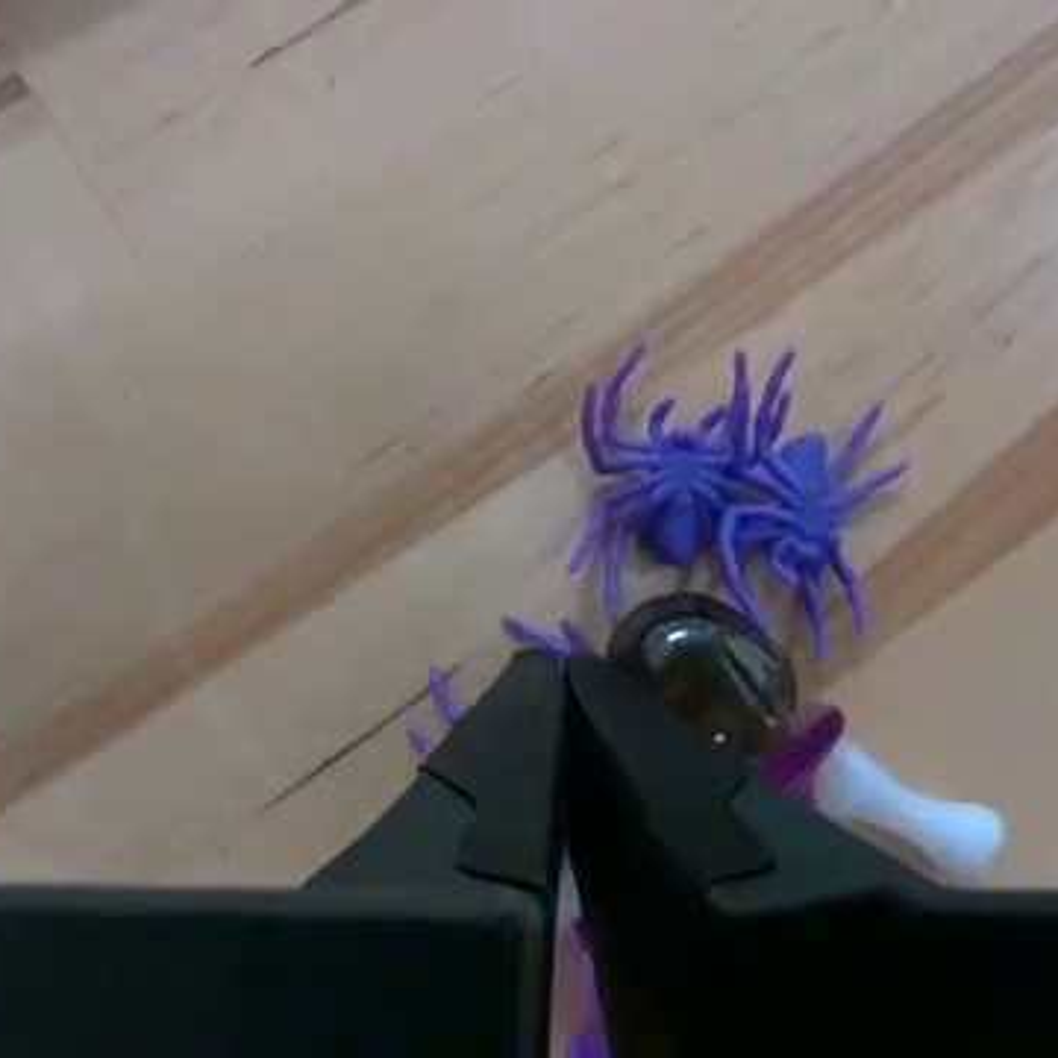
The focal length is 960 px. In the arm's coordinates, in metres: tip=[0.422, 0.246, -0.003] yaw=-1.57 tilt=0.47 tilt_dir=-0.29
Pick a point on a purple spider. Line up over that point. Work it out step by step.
Purple spider: pixel (674, 471)
Where the gripper would land: (563, 700)
Gap right in the image ≈ 0.013 m
Gap up in the image ≈ 0.027 m
Image right, in the arm's axes = (cos(yaw), sin(yaw)) = (cos(-1.57), sin(-1.57)) = (0.001, -1.000)
Image up, in the arm's axes = (-sin(yaw), cos(yaw)) = (1.000, 0.001)
Move = gap right × image right + gap up × image up = 0.013 × (0.001, -1.000) + 0.027 × (1.000, 0.001) = (0.027, -0.013) m
Target = tip + move = (0.422, 0.246) + (0.027, -0.013) = (0.449, 0.233) m
Distance to move = √(0.027² + (-0.013)²) = 0.030 m
Lined up to begin with (within 0.02 m)? 0.030 ≥ 0.02, so no
